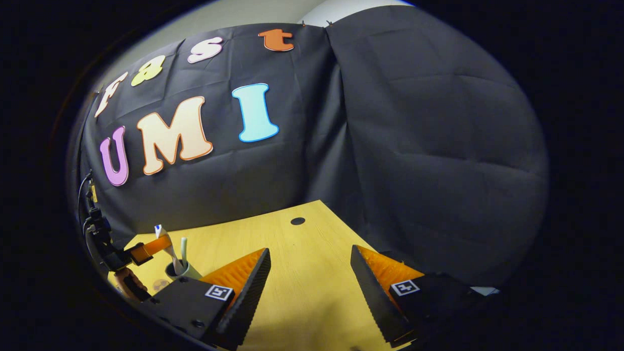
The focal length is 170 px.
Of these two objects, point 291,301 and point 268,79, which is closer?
point 291,301

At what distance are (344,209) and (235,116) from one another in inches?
30.19

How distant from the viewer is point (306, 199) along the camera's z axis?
795 millimetres

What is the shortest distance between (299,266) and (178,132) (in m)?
0.742

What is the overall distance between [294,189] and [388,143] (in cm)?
47.8

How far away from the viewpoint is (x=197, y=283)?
57 mm

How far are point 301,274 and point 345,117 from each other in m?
0.787

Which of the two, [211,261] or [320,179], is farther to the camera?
[320,179]

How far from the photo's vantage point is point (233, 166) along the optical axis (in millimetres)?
624

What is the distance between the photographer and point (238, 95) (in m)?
0.589

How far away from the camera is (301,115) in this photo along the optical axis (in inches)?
27.54

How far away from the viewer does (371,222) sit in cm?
84.0

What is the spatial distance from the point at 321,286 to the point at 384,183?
574 millimetres

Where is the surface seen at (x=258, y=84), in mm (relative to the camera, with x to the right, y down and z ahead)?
(-246, -480, 609)

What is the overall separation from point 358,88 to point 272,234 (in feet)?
2.576

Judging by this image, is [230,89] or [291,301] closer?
[291,301]

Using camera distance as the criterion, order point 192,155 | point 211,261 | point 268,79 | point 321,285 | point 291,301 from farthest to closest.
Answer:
point 268,79 → point 192,155 → point 211,261 → point 321,285 → point 291,301

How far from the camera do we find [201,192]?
581 millimetres

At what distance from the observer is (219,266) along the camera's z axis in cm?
33.4

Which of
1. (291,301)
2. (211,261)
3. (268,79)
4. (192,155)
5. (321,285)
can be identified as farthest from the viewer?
(268,79)

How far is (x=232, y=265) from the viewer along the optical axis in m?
0.098

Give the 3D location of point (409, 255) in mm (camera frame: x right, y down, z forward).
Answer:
(479, 431, 588)

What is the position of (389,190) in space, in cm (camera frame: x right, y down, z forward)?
(34.9, 7.4, 66.4)
